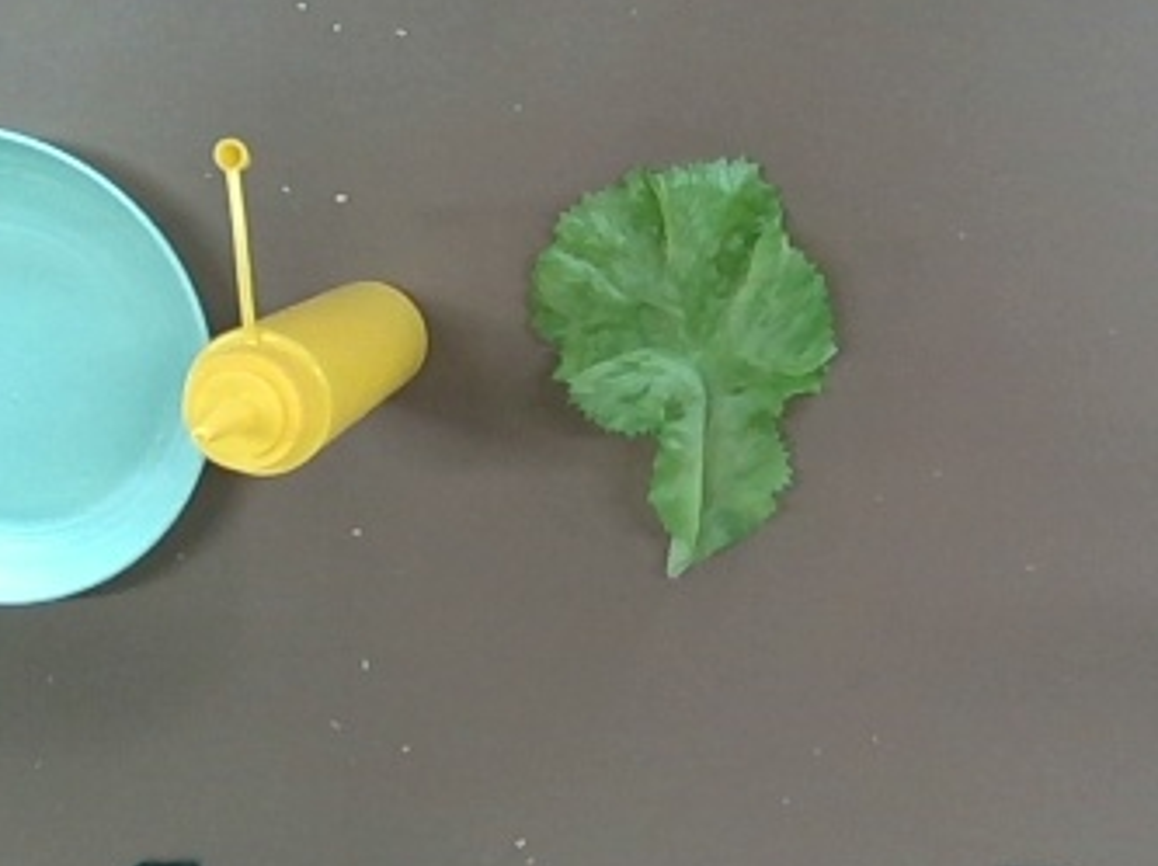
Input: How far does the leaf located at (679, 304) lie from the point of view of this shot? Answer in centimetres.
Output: 54.3 centimetres
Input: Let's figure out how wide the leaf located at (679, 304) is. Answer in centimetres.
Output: 10.8 centimetres
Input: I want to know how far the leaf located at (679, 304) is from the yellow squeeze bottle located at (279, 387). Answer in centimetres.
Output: 18.2 centimetres
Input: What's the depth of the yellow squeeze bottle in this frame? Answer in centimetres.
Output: 41.2 centimetres
